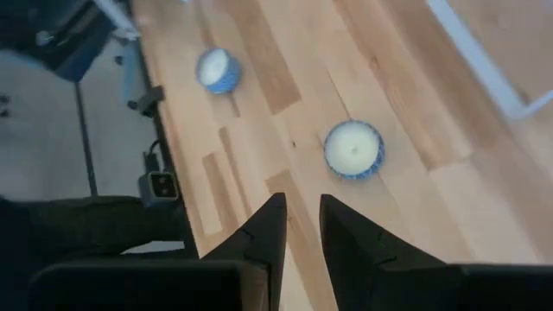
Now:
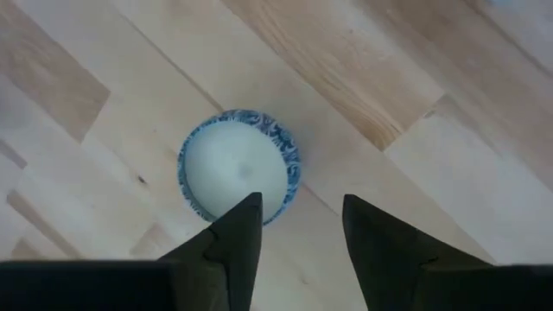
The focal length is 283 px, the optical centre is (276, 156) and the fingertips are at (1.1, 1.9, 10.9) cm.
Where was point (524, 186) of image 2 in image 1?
[503, 218]
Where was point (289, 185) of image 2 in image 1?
[374, 162]
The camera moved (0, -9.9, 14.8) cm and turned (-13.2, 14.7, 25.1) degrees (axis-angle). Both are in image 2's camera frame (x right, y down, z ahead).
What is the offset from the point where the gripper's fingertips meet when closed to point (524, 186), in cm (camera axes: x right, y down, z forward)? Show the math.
Same point in image 1: (503, 218)
Lens distortion: small
Corrected for the turn = (503, 218) rotated by (13.2, -14.7, -25.1) degrees = (397, 76)
Parallax in x = 397 − 524 = -127 px
Pixels from centre = 397 − 276 = 121 px
Depth = (focal length × move right − pixels from centre × move ahead) ÷ parallax = (283 × 0 − 121 × 14.8) ÷ (-127) = (0 − 1790.8) ÷ (-127) = -1790.8 ÷ (-127) = 14.1 cm
Right of the camera = (x − centre x) × depth ÷ focal length = (524 − 276) × 14.1 ÷ 283 = 12.4 cm
Down from the camera = (y − centre y) × depth ÷ focal length = (186 − 156) × 14.1 ÷ 283 = 1.5 cm
From the fingertips = (right, down, depth) − fingertips = (12.4, 1.5, 14.1) − (1.1, 1.9, 10.9) = (11.3, -0.4, 3.2) cm
Between the fingers? no
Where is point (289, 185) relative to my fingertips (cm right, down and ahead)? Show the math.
Same point in image 1: (374, 162)
Lens distortion: small
Corrected for the turn = (374, 162) rotated by (13.2, -14.7, -25.1) degrees = (281, 73)
Parallax in y = 73 − 185 = -112 px
Pixels from centre = 73 − 156 = -83 px
Depth = (focal length × move down − pixels from centre × move ahead) ÷ parallax = (283 × (-9.9) − (-83) × 14.8) ÷ (-112) = (-2801.7 − (-1228.4)) ÷ (-112) = -1573.3 ÷ (-112) = 14.0 cm
Right of the camera = (x − centre x) × depth ÷ focal length = (289 − 276) × 14.0 ÷ 283 = 0.6 cm
Down from the camera = (y − centre y) × depth ÷ focal length = (185 − 156) × 14.0 ÷ 283 = 1.4 cm
From the fingertips = (right, down, depth) − fingertips = (0.6, 1.4, 14.0) − (1.1, 1.9, 10.9) = (-0.5, -0.5, 3.1) cm
Between the fingers? no
